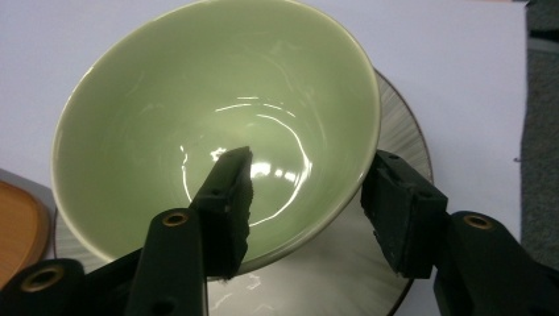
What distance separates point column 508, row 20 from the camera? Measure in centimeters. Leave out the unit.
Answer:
19.7
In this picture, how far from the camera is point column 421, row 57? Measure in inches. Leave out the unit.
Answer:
7.6
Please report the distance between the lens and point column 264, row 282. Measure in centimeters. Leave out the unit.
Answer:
13.6
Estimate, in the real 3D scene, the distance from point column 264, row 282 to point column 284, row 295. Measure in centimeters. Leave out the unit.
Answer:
1.1
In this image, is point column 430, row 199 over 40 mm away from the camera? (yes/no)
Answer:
yes
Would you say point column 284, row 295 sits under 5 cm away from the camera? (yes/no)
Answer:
no
